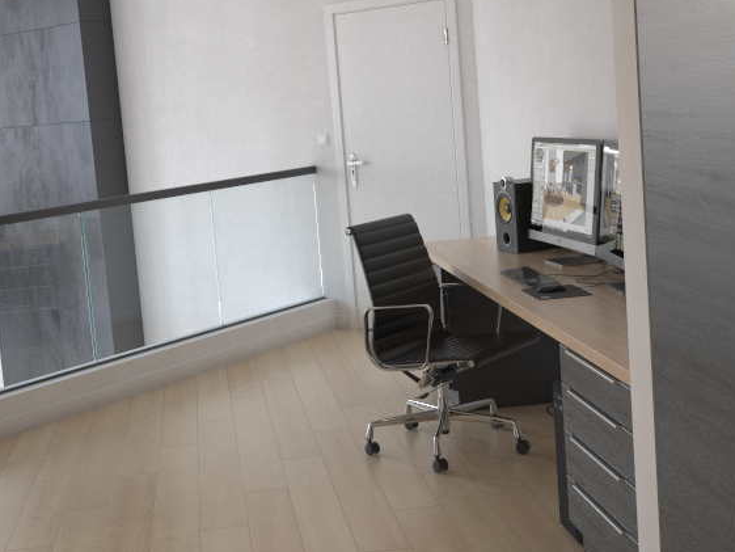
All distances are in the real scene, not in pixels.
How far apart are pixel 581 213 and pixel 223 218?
280cm

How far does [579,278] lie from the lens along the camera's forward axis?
470 centimetres

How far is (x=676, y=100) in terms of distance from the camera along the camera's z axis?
8.92 ft

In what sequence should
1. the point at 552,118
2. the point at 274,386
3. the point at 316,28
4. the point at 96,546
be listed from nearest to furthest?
1. the point at 96,546
2. the point at 552,118
3. the point at 274,386
4. the point at 316,28

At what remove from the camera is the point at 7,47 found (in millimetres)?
8968

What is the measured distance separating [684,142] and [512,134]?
3.61 meters

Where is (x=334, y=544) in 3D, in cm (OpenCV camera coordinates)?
(-12, 94, 409)

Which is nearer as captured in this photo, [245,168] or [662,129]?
[662,129]

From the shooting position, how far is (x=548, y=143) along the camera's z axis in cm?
521

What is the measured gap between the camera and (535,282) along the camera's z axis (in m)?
4.63

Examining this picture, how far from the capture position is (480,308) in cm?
559

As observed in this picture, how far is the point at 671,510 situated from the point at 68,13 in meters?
6.71

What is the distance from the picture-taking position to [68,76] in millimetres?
8582

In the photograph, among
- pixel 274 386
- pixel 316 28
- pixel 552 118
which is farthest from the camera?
pixel 316 28

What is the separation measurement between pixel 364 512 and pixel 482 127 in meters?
3.13

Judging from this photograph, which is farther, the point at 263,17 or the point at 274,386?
the point at 263,17

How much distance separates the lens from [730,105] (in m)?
2.46

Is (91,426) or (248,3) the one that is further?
(248,3)

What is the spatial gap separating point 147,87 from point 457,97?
2701mm

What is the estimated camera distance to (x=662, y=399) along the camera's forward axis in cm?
300

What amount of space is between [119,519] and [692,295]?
8.41 ft

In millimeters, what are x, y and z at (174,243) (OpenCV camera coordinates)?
(-1127, -191, 6736)

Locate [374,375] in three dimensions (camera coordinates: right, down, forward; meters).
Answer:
(0.03, 0.55, 6.48)
